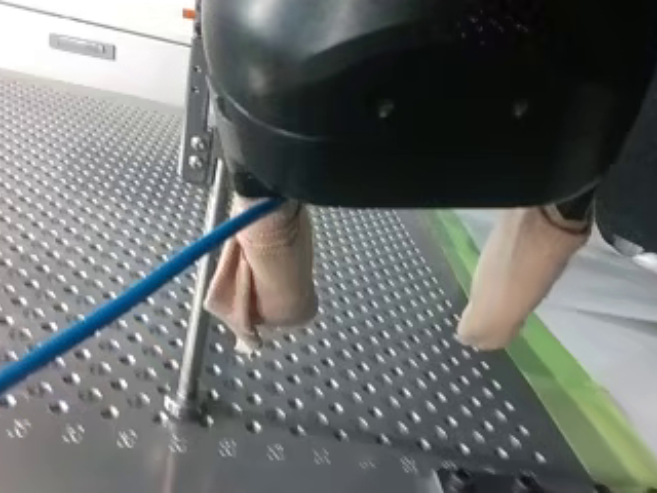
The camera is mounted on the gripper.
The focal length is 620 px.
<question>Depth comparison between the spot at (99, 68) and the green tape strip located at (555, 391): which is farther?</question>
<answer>The spot at (99, 68).</answer>
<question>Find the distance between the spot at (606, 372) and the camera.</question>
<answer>40.2 cm.</answer>
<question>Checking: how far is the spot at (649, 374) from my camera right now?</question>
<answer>41.5 cm.</answer>
